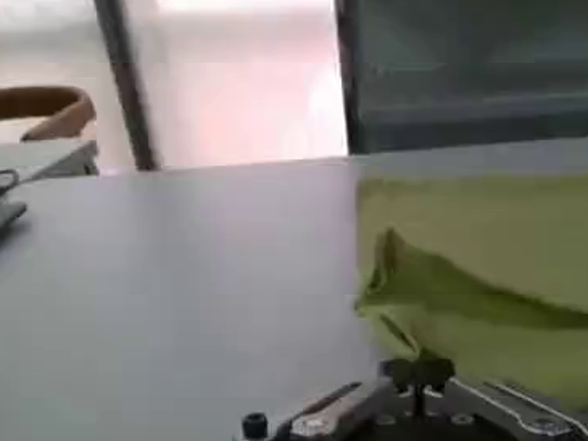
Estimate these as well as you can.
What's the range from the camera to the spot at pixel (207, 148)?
180.5 cm.

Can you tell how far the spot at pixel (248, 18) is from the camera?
162.2 cm.

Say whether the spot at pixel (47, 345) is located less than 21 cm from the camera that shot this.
No.

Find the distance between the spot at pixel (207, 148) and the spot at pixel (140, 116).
22.0 cm.

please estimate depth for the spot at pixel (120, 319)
33.0 cm.

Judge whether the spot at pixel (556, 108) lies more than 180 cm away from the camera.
No.

